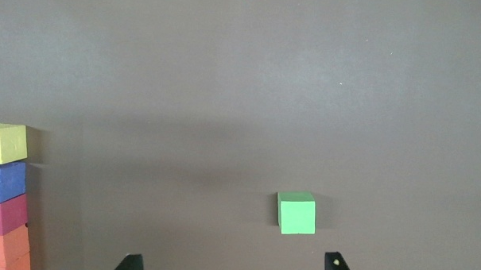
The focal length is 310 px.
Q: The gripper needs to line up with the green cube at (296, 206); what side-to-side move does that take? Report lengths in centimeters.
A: Right by 9 cm.
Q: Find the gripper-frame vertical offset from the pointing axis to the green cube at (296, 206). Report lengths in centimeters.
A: Down by 9 cm.
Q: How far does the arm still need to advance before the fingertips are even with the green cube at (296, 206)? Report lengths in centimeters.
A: ~36 cm.
